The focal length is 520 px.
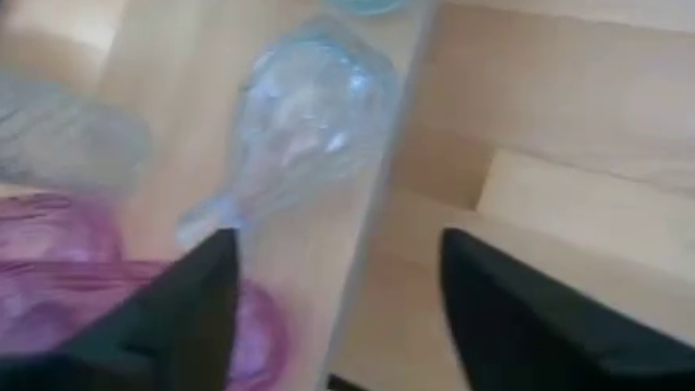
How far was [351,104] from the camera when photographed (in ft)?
0.80

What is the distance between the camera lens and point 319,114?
0.25 metres

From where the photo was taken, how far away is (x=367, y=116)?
240 mm

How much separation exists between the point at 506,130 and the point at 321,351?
0.20m

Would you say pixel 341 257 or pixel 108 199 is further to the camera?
pixel 108 199

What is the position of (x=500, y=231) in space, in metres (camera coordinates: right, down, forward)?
(0.098, 0.023, 0.352)

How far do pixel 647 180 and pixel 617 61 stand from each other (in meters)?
0.08

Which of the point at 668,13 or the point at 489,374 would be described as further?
the point at 668,13

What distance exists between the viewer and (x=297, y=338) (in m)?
0.24

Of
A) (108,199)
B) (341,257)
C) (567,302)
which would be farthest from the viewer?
(108,199)

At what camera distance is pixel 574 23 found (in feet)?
1.15

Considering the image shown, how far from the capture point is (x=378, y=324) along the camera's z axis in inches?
14.76

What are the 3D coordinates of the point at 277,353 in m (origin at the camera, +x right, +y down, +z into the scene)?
(-0.032, 0.072, 0.241)

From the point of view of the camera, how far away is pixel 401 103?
236mm

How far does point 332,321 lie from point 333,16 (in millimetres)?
145

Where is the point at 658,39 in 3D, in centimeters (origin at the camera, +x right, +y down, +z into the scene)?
(18.9, -9.6, 32.9)

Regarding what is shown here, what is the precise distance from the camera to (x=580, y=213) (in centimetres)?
33.4

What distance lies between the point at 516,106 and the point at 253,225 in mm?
202

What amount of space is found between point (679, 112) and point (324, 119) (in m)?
0.22

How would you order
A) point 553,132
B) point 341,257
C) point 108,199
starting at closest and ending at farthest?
point 341,257, point 108,199, point 553,132

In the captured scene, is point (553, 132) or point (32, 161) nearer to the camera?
point (32, 161)

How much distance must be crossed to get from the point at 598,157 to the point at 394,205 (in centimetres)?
13.3

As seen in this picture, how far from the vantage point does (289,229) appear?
25.0 cm
